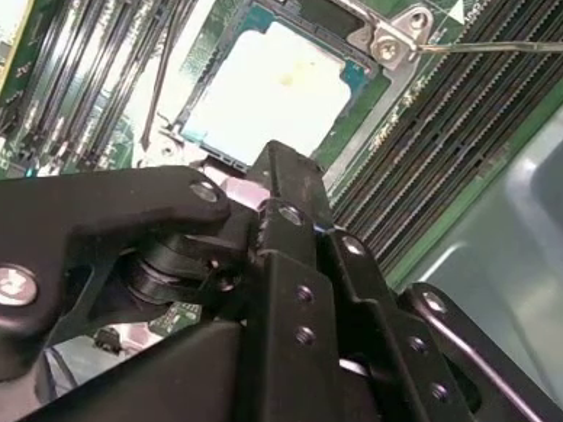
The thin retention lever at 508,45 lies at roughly 19.2 centimetres from the camera.
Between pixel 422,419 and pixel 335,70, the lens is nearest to pixel 422,419.
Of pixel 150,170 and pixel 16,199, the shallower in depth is pixel 16,199.
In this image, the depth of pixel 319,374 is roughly 7.6 centimetres.
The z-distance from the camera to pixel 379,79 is 20.4 centimetres.
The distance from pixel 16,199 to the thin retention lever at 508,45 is 16.7 centimetres.
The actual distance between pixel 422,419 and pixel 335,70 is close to 13.8 centimetres.
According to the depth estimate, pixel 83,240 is 8.4 centimetres from the camera.
